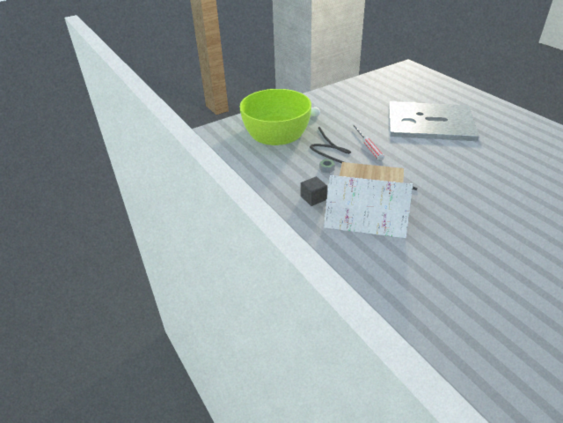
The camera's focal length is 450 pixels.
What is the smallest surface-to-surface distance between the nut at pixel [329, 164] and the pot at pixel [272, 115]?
around 9.3 cm
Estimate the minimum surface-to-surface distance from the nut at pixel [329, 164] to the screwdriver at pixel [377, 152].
around 8.7 cm
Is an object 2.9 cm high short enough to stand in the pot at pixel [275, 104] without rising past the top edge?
yes
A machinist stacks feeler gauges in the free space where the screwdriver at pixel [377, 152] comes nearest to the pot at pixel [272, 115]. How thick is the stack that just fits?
around 9.6 cm
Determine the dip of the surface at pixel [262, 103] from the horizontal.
around 78°
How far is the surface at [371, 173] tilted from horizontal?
around 0°
